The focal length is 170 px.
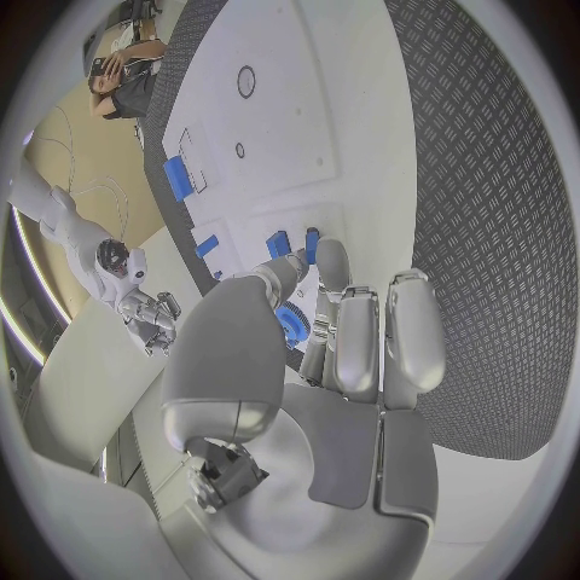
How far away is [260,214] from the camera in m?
0.17

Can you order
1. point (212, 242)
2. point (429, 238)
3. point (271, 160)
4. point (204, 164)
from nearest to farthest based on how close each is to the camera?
point (429, 238), point (271, 160), point (204, 164), point (212, 242)

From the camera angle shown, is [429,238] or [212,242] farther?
[212,242]

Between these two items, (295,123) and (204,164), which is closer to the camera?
(295,123)

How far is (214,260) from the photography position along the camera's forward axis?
297 mm

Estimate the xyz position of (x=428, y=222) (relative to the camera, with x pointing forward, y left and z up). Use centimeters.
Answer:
(8.8, -9.4, 3.8)

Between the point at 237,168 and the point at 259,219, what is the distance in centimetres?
5.0

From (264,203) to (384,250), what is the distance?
11.6 centimetres

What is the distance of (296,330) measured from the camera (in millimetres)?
226

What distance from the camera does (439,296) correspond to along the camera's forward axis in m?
0.10

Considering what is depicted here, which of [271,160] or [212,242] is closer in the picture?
[271,160]

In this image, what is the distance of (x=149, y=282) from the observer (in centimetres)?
119.7

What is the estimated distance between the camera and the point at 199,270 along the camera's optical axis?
476 millimetres

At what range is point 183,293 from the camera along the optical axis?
1491 mm

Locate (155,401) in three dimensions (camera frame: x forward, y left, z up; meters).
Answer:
(1.068, 1.259, -0.811)

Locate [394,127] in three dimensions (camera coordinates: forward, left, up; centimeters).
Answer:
(6.5, -5.8, 7.5)

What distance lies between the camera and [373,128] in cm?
7.2

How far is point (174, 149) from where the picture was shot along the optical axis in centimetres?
20.9

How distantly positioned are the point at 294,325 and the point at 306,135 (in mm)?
179

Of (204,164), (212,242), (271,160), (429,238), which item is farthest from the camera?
(212,242)

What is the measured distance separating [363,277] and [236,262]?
194 mm

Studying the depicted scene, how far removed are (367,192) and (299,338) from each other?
0.18 m

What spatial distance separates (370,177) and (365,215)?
0.02 meters
